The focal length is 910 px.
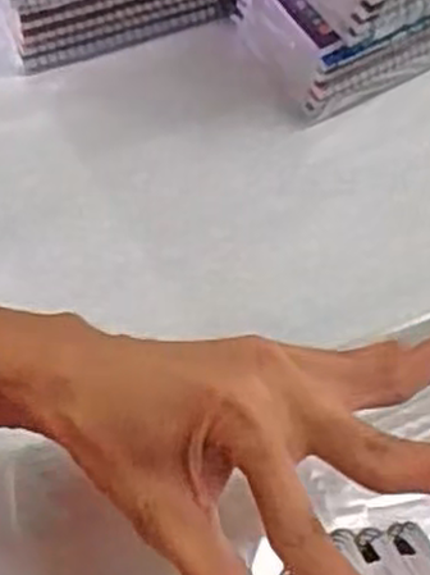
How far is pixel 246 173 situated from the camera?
0.534 meters

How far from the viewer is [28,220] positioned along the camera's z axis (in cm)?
50.7

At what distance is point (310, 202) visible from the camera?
0.527 metres

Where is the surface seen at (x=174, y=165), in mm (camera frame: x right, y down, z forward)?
(-24, -72, 533)

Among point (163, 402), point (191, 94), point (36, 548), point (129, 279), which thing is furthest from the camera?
point (191, 94)

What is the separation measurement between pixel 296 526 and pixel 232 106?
0.324 m

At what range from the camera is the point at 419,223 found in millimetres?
521

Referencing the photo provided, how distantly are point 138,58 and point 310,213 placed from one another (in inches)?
5.98

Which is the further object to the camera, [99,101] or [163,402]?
[99,101]

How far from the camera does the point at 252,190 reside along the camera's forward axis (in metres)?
0.529

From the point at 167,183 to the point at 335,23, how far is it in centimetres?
13.4

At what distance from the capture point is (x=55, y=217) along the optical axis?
0.511m

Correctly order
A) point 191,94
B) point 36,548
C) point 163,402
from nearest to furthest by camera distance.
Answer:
point 163,402, point 36,548, point 191,94

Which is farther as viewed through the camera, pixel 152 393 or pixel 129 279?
pixel 129 279

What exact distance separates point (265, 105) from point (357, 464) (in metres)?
0.312

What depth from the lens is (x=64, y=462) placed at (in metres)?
0.430

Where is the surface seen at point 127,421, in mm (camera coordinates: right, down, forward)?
(-28, 43, 301)

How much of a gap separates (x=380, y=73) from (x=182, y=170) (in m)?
0.135

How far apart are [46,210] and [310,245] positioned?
0.149m

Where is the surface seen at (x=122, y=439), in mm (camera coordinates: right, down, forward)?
(-30, 48, 302)

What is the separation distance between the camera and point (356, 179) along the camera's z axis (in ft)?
1.759

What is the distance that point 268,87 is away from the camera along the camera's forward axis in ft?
1.835

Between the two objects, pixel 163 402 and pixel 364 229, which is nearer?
pixel 163 402
